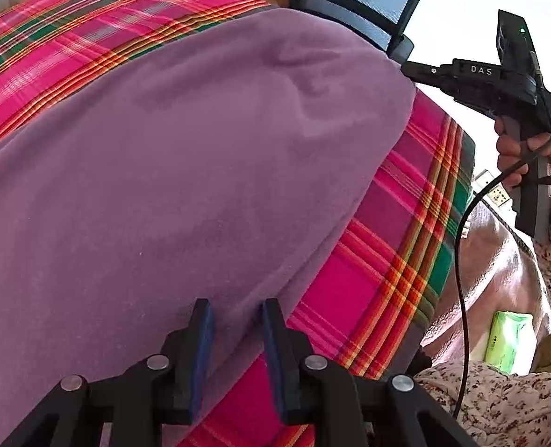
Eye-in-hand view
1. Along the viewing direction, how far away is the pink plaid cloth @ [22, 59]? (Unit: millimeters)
175
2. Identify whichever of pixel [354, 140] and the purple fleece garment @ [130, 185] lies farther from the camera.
pixel [354, 140]
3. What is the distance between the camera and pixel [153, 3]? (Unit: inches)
9.9
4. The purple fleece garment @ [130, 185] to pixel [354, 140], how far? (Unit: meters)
0.145
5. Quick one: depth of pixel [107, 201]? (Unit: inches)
5.1
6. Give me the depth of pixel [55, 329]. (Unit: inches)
3.8
